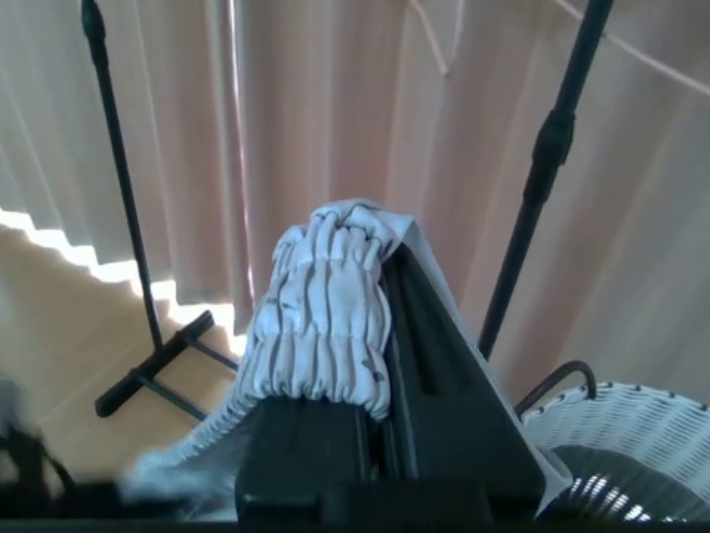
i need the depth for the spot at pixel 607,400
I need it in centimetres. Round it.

The depth is 68 cm.

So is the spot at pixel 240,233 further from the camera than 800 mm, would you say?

yes

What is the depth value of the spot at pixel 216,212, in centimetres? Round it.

Maybe 114 cm.

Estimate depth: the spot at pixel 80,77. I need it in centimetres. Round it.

107 cm.

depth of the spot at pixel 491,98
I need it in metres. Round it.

The camera is 0.70 m from the spot at pixel 491,98.

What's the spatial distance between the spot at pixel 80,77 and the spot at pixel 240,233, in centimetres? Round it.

52 cm

